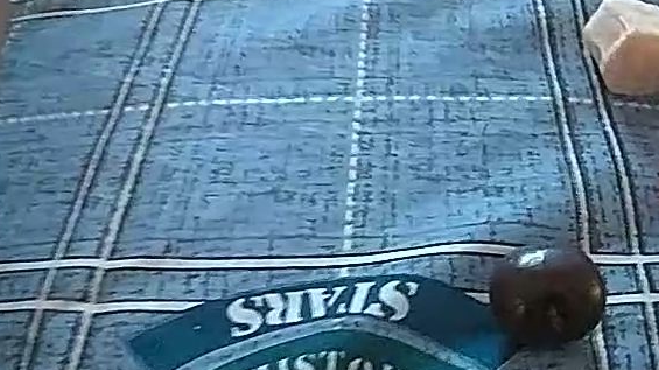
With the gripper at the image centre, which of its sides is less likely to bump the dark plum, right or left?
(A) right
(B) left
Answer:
B
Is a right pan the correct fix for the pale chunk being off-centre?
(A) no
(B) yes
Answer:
B
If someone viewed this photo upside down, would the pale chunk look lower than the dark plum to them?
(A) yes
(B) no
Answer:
A
